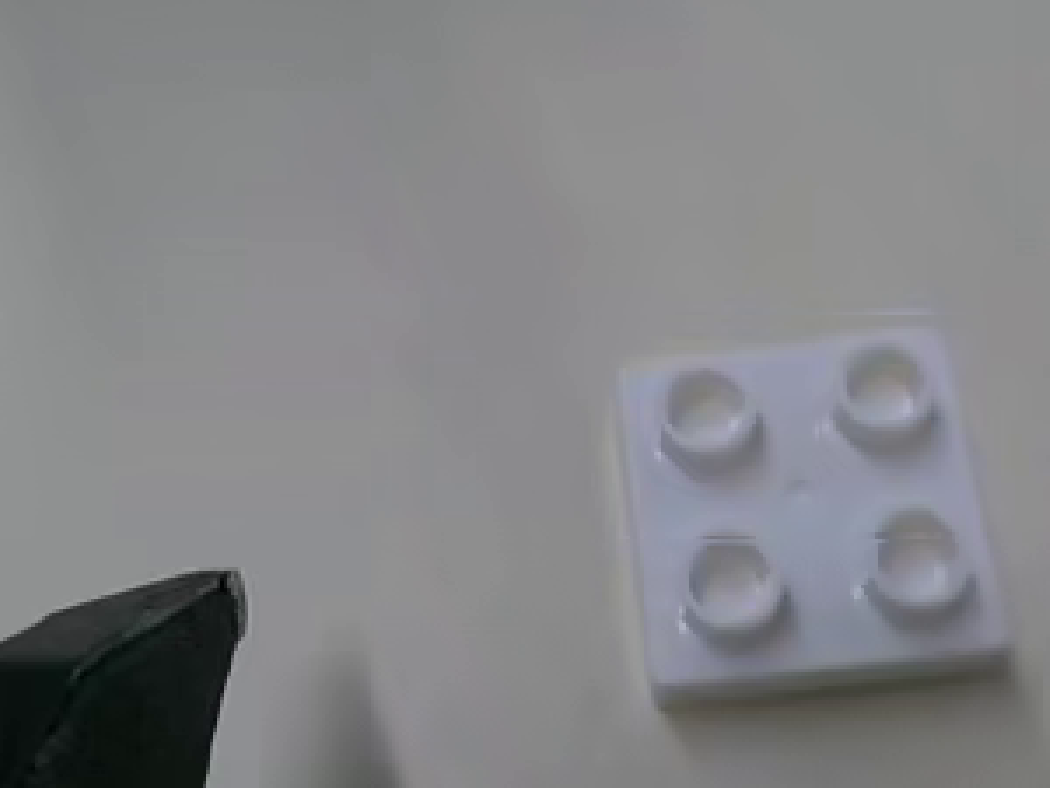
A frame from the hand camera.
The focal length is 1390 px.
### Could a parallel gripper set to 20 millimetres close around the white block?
Nope.

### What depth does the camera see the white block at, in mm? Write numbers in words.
One hundred twenty-four millimetres.

